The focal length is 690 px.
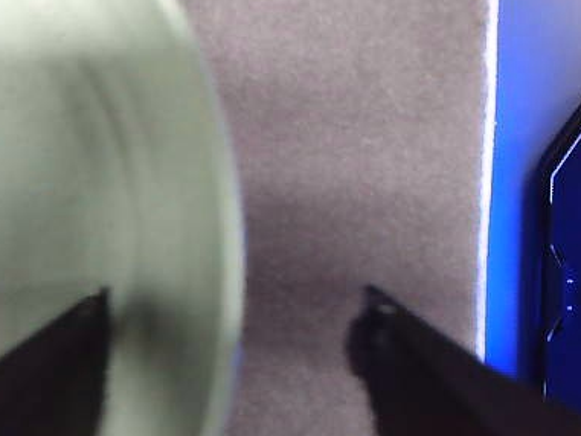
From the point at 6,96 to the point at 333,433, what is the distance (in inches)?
6.54

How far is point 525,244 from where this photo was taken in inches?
37.42

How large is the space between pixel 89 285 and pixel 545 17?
939mm

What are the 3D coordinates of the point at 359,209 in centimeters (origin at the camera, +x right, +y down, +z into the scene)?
(2.5, -0.3, 25.7)

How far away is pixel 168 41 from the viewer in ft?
0.483

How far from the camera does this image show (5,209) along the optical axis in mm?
159

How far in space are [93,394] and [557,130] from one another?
92.7 centimetres

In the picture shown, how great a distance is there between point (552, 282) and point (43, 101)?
0.852 meters

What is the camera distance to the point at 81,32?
0.486ft

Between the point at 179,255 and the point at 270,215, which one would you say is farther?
the point at 270,215

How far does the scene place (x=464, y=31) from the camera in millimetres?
249

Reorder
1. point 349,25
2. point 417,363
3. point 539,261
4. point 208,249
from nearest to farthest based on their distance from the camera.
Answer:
point 417,363 < point 208,249 < point 349,25 < point 539,261

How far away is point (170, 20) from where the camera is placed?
0.505 feet

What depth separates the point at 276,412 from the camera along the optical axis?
0.262 metres

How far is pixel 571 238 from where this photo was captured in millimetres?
901

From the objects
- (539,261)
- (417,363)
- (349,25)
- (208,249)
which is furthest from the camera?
(539,261)

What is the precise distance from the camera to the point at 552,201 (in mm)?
927

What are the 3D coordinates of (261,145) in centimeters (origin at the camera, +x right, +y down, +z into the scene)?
(-1.1, -2.8, 26.7)

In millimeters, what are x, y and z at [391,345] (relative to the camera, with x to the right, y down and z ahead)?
(16, 20, 113)

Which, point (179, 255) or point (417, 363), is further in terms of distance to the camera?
point (179, 255)

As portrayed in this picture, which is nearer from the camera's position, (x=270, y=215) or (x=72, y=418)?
(x=72, y=418)

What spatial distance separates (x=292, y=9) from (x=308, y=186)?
70 millimetres

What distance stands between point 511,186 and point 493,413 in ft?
3.016
